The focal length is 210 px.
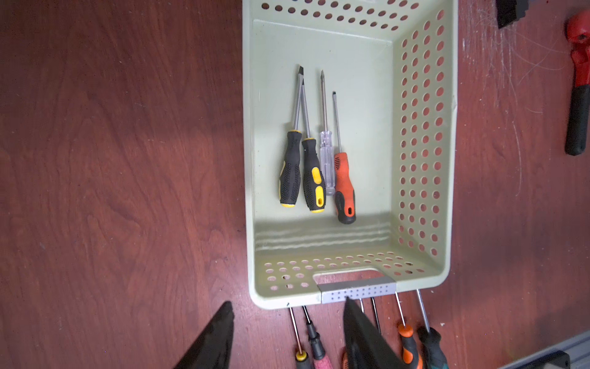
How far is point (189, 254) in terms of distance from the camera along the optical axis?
244 millimetres

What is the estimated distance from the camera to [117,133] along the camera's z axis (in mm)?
226

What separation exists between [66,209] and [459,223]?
0.511 meters

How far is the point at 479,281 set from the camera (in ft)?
1.095

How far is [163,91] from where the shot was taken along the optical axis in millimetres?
234

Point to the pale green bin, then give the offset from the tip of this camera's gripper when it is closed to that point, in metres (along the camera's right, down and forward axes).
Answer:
(421, 143), offset (0.158, -0.100, 0.156)

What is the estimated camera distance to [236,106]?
250 millimetres

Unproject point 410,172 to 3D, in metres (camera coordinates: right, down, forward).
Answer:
(0.154, -0.018, 0.268)

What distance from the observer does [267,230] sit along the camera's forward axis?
0.855 feet

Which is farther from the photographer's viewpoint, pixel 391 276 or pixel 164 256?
pixel 164 256

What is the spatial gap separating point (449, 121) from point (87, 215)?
400 mm

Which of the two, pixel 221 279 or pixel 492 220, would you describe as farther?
pixel 492 220

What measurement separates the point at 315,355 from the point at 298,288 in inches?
5.23

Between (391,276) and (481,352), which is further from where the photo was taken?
(481,352)

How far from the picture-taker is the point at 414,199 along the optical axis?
0.262 meters

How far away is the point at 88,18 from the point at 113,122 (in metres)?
0.103

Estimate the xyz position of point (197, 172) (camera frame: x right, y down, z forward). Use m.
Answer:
(-0.111, -0.016, 0.243)

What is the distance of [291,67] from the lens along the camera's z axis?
26.0 cm
